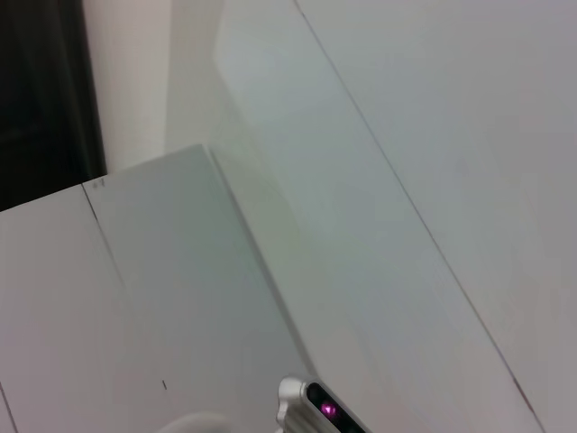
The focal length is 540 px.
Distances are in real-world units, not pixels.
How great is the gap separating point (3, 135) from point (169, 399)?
8.555ft

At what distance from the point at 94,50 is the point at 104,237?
1280 mm

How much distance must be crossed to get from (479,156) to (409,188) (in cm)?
15.1

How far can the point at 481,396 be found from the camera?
2.703ft

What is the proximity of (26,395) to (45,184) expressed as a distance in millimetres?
2759

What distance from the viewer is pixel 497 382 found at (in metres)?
0.782

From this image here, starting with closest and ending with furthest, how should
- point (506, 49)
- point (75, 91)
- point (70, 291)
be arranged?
point (506, 49), point (70, 291), point (75, 91)

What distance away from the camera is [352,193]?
3.091 feet

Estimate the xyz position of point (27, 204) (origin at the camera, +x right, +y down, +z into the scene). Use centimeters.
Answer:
(-73.7, -3.9, 152.1)

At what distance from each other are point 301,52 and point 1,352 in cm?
109.0

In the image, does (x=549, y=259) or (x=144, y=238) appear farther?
(x=144, y=238)

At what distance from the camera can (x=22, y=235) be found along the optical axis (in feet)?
4.910

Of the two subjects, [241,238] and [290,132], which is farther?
[241,238]

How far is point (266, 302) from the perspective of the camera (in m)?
1.528

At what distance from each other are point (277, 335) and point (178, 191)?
50.1cm

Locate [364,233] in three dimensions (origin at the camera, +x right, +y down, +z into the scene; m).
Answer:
(0.123, 0.026, 0.956)

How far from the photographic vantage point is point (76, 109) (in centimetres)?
287.4

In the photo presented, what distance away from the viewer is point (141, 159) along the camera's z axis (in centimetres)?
240.1

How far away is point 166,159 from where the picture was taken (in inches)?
63.64

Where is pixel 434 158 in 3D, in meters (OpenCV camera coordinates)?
(0.188, -0.081, 0.737)

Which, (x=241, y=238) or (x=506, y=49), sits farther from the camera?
(x=241, y=238)

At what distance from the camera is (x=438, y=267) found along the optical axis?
31.89 inches

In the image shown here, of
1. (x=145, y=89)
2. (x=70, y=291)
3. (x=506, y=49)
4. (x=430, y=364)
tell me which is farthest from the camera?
(x=145, y=89)
